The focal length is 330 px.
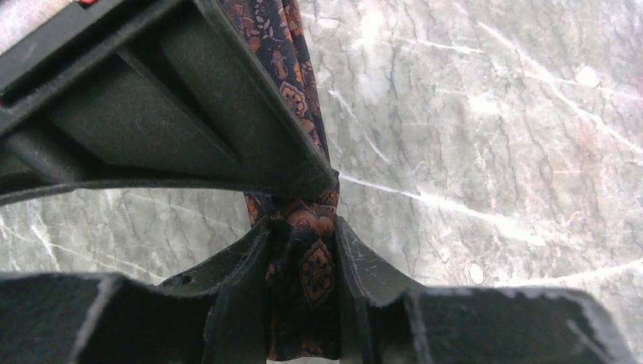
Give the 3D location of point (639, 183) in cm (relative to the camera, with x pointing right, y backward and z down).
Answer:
(14.3, -14.5, 0.0)

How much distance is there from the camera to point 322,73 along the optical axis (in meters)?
0.16

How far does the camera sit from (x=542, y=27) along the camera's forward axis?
15.7cm

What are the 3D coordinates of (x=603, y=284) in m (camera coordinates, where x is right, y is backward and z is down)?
(0.124, -0.142, 0.044)

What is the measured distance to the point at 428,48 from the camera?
161 millimetres

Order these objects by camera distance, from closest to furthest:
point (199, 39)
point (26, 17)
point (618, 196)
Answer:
1. point (26, 17)
2. point (199, 39)
3. point (618, 196)

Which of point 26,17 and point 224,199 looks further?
point 224,199

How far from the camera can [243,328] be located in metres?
0.07

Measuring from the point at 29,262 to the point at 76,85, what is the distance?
13.4cm

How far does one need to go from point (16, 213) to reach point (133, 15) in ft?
0.53

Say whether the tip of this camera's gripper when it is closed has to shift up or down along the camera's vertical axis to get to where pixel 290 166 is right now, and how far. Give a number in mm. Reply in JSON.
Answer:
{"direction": "up", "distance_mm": 24}

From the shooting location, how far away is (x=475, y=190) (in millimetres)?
151

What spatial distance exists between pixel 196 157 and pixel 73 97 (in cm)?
3.5

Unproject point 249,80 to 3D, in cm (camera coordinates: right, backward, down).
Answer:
(-2.1, -9.4, -3.0)

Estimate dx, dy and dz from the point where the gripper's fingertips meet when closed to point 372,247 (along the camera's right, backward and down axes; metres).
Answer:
(0.030, -0.002, 0.012)

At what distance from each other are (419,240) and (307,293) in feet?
0.21

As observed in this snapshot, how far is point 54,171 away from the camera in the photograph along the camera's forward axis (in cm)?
8.8

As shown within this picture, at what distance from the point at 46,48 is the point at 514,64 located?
0.580ft

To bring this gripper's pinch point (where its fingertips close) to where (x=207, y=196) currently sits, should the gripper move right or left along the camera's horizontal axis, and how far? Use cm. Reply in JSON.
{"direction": "left", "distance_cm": 5.0}

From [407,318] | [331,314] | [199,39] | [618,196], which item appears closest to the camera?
[407,318]

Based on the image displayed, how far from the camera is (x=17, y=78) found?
0.07 m

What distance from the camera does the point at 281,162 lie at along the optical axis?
4.43 inches

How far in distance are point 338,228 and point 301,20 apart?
0.11 m

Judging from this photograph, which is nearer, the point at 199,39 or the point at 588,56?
the point at 199,39

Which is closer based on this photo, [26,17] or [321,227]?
[26,17]

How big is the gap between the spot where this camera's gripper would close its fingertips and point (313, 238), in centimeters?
3.2

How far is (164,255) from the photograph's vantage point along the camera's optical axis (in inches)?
6.28
